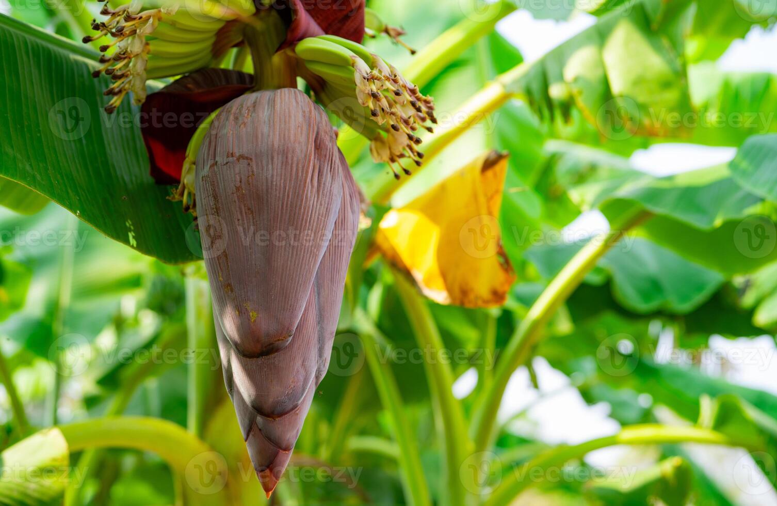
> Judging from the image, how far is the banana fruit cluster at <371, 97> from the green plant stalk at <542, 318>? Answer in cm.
69.2 cm
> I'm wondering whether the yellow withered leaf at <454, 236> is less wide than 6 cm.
Nope
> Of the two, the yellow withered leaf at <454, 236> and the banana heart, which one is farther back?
The yellow withered leaf
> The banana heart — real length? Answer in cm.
23.5 cm
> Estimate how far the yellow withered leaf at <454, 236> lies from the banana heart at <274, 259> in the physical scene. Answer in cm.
40.2 cm
